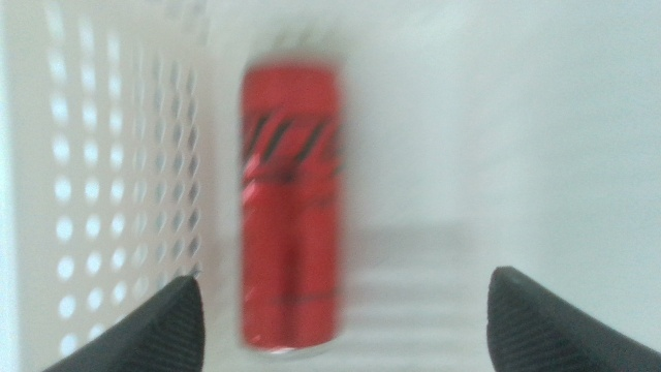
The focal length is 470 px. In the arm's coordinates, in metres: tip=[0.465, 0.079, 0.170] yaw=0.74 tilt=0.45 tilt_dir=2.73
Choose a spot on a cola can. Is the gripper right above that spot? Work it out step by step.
Cola can: pixel (292, 202)
Going straight down, the gripper lands at: (391, 242)
Error right in the image ≈ -0.041 m
Error up in the image ≈ 0.025 m
Image right, in the arm's axes = (cos(yaw), sin(yaw)) = (cos(0.74), sin(0.74)) = (0.738, 0.674)
Image up, in the arm's axes = (-sin(yaw), cos(yaw)) = (-0.674, 0.738)
Move = error right * image right + error up * image up = -0.041 * (0.738, 0.674) + 0.025 * (-0.674, 0.738) = (-0.047, -0.009) m
Goal = tip + move = (0.465, 0.079) + (-0.047, -0.009) = (0.418, 0.070) m
Length of the move = sqrt((-0.047)^2 + (-0.009)^2) = 0.048 m
Lined up (within 0.02 m)? 0.048 >= 0.02, so no
